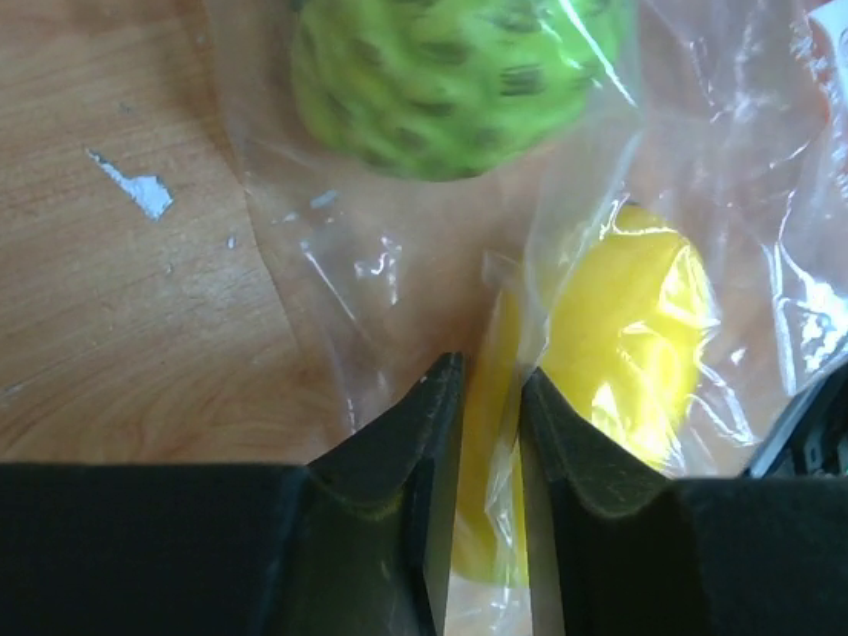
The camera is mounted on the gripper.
Does moving the green ball located at x=453, y=45 a short way to the right in the image take it farther from the yellow oval fruit located at x=629, y=318?
No
A card covers exactly one half of the image, left or right. Which half must it be if the yellow oval fruit located at x=629, y=318 is showing?
Left
